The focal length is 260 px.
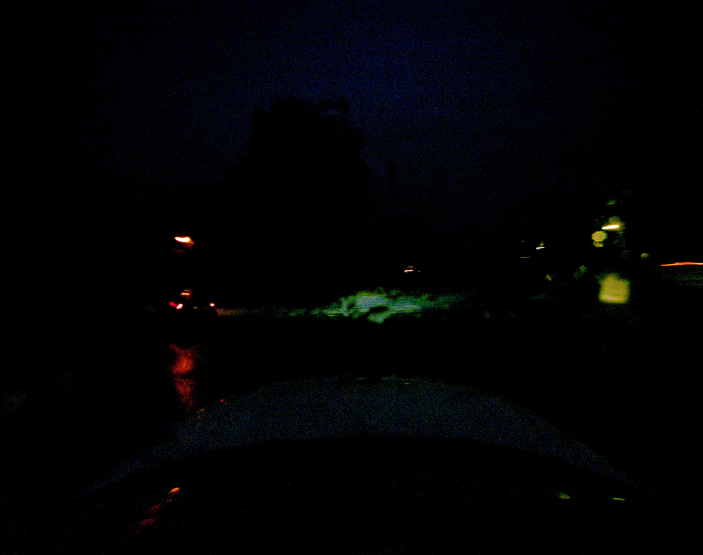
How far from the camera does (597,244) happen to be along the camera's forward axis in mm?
48760

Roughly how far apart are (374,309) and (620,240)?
47.7 meters

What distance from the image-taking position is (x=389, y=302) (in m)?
14.2

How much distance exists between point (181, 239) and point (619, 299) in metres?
29.0

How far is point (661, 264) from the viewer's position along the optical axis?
17145 mm

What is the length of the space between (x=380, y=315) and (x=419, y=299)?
325 cm

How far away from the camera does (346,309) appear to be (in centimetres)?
1278

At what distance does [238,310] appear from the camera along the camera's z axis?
18.0m

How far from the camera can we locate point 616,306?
914 centimetres

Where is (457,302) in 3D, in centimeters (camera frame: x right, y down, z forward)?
(504, 131, 1306)

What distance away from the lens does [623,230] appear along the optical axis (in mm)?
39004

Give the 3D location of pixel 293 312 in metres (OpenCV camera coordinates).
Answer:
(-3.36, 1.90, 14.01)

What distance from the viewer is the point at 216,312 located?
35.5 feet

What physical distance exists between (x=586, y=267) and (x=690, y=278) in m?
36.1

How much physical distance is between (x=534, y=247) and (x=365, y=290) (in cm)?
2916

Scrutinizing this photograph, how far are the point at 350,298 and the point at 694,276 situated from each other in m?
21.5

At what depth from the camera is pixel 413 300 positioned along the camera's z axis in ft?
46.2

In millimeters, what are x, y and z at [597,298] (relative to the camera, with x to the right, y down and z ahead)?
(10412, 971, 11368)
